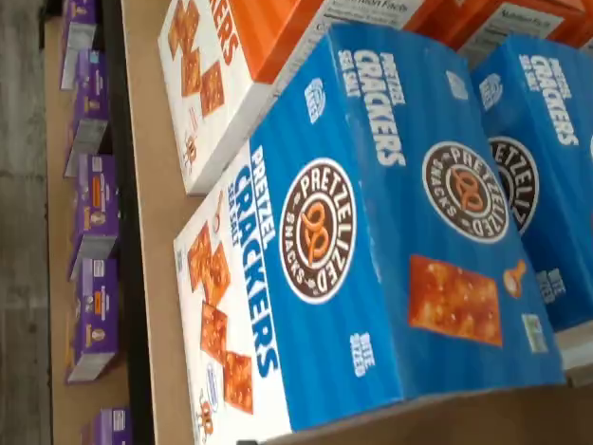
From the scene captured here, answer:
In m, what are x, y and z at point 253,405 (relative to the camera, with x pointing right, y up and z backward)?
(-0.020, -0.084, -0.263)

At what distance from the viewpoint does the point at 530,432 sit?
0.443 meters

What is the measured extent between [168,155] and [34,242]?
76.0 cm

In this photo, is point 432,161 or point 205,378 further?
point 205,378

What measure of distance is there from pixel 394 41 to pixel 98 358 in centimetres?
69.2

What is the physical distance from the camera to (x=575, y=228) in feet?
0.781

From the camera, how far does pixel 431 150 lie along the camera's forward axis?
0.690 ft

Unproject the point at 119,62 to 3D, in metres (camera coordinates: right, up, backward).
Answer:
(-0.144, 0.130, -0.474)

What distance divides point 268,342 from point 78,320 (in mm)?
637

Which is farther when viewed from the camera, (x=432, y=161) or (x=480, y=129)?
(x=480, y=129)

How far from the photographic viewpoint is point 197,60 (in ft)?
1.218

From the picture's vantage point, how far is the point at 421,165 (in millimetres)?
205

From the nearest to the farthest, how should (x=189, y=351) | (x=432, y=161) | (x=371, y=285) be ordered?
1. (x=371, y=285)
2. (x=432, y=161)
3. (x=189, y=351)

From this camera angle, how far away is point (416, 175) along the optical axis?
0.663 feet

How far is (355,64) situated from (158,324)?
0.219 metres

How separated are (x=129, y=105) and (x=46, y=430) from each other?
2.317 ft

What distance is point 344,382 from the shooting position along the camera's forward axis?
0.197 meters

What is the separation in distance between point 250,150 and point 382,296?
127mm

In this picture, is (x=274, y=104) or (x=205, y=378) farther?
(x=205, y=378)

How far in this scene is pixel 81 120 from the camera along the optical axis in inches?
36.04

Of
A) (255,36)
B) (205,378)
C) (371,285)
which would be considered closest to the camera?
(371,285)

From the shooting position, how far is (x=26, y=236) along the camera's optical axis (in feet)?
3.493

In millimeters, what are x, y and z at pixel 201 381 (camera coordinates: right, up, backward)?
(-54, -91, -327)
